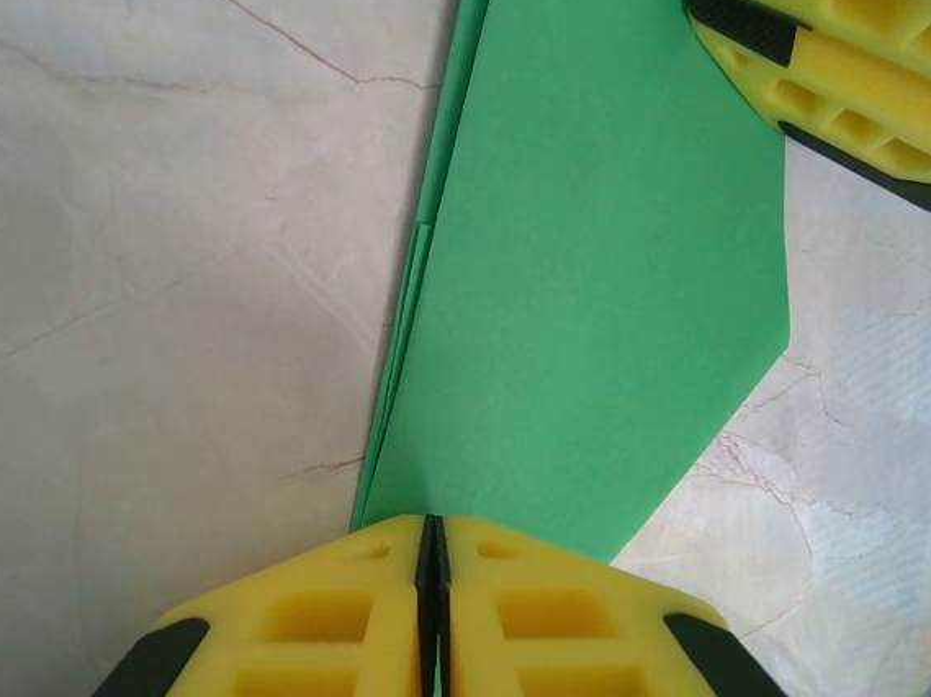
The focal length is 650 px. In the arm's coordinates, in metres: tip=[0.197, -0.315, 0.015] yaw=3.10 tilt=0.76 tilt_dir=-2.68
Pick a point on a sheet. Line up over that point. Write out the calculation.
Sheet: at (599, 272)
Going straight down, the gripper lands at: (419, 542)
Error right in the image: about 0.037 m
Error up in the image: about 0.038 m
Image right, in the arm's axes = (cos(yaw), sin(yaw)) = (cos(3.10), sin(3.10)) = (-0.999, 0.042)
Image up, in the arm's axes = (-sin(yaw), cos(yaw)) = (-0.042, -0.999)
Move = error right * image right + error up * image up = 0.037 * (-0.999, 0.042) + 0.038 * (-0.042, -0.999) = (-0.039, -0.036) m
Target = tip + move = (0.197, -0.315) + (-0.039, -0.036) = (0.158, -0.351) m
Length of the move = sqrt((-0.039)^2 + (-0.036)^2) = 0.053 m
Already lined up (within 0.02 m)? 0.053 >= 0.02, so no
